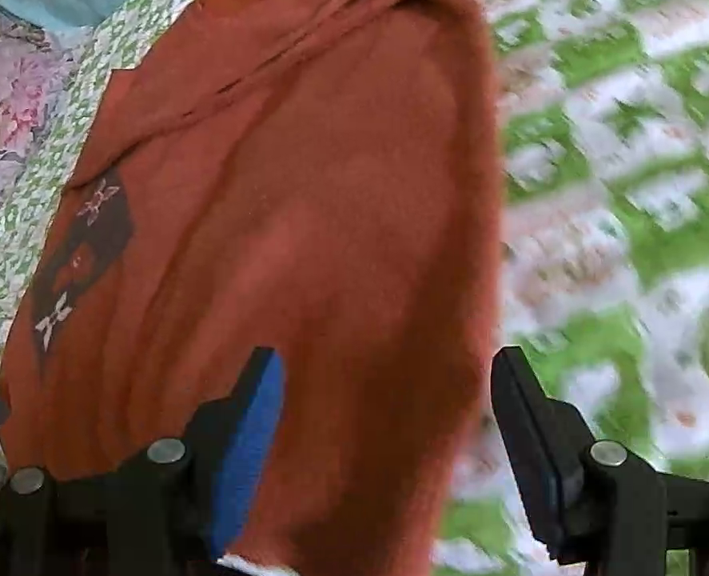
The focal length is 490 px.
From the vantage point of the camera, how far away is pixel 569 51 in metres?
0.19

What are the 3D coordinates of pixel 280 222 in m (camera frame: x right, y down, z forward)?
(-0.034, -0.030, 0.223)

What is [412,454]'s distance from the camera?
137mm

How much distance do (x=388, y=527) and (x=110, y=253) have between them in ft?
1.07

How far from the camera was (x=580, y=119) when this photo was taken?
16.6cm

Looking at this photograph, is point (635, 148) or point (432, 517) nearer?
point (432, 517)

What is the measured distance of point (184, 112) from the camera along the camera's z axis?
1.316 feet

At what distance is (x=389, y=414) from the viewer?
149 mm

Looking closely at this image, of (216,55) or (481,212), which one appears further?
(216,55)

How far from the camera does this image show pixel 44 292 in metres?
0.40

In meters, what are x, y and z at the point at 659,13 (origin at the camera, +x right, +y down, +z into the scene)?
(0.140, -0.122, 0.167)

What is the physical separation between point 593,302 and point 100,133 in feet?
1.75

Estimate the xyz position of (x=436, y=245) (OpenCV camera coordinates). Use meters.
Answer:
(0.028, -0.015, 0.169)

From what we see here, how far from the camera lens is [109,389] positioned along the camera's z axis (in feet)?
0.87

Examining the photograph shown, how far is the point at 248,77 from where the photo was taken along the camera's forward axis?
1.209 feet

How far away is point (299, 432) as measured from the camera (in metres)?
0.17

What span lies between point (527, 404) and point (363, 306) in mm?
93

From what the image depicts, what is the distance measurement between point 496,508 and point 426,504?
0.02 metres

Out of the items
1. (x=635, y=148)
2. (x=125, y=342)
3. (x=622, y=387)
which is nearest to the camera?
(x=622, y=387)

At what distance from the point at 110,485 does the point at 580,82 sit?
20.5cm

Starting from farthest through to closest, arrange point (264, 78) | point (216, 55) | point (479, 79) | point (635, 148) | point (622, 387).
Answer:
point (216, 55) → point (264, 78) → point (479, 79) → point (635, 148) → point (622, 387)

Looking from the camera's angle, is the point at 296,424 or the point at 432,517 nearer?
the point at 432,517

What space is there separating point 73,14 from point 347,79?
30.96 inches
